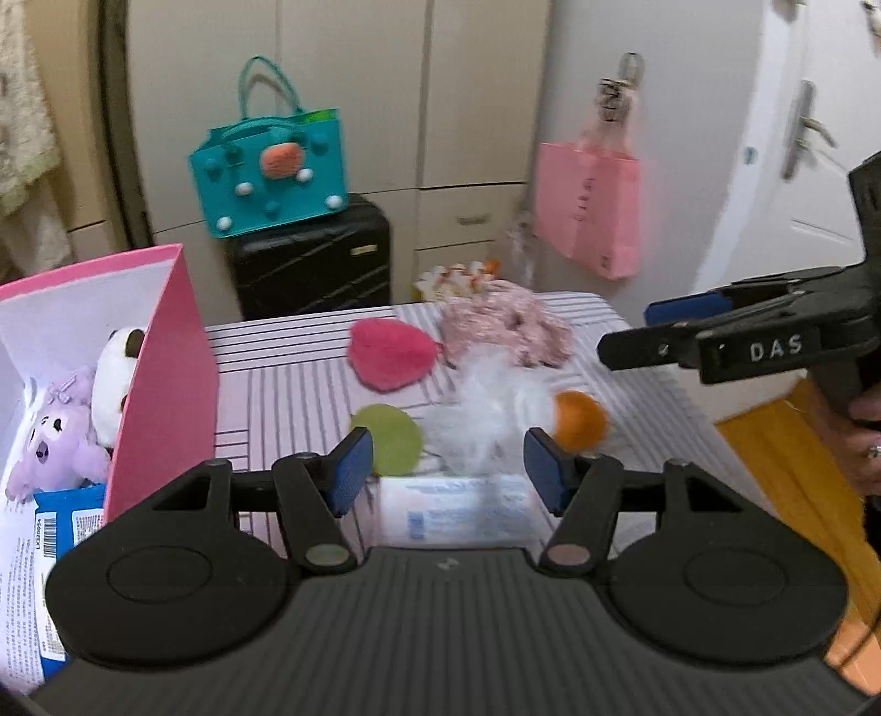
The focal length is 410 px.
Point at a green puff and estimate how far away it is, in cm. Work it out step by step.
Position in the image: (392, 440)
Edges: (374, 404), (407, 474)
Size in pixels = sqrt((407 - 374)^2 + (474 - 404)^2) = 77 px
True size ≈ 4.4 cm
Depth = focal length * true size / size in pixels = 410 * 4.4 / 77 = 23.4 cm
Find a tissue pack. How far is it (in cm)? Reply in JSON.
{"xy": [456, 509], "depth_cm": 19.6}
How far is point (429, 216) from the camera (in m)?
1.113
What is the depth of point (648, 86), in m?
0.661
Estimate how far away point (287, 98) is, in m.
0.754
